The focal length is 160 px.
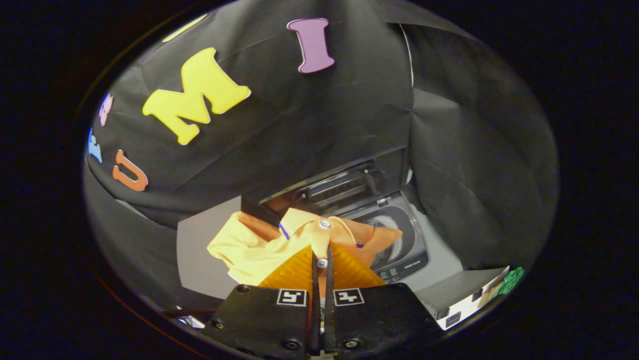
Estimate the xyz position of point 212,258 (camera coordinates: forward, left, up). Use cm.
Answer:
(29.3, 27.1, -20.1)

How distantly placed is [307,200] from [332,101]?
0.459 meters

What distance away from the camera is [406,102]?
550 millimetres

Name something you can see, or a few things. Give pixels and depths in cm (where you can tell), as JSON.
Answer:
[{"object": "orange-yellow polo shirt", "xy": [259, 244]}, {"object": "washing machine", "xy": [399, 240]}, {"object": "white box", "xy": [464, 300]}, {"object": "control panel", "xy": [404, 267], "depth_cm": 38.1}]

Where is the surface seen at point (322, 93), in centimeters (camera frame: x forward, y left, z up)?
(51.1, 0.6, 39.3)

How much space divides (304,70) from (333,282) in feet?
1.961

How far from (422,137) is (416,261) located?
1.932 feet

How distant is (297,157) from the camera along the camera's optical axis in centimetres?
74.9

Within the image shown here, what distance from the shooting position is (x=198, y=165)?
0.547 metres

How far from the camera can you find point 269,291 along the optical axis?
0.209 feet

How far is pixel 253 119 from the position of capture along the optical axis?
497 mm

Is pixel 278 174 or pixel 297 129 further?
pixel 278 174

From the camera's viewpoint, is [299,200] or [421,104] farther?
[421,104]

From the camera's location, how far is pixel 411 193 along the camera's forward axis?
3.193 feet

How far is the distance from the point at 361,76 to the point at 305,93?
230 mm

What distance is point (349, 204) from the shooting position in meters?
0.454

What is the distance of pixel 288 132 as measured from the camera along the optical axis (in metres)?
0.613

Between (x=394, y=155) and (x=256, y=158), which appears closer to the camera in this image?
(x=394, y=155)
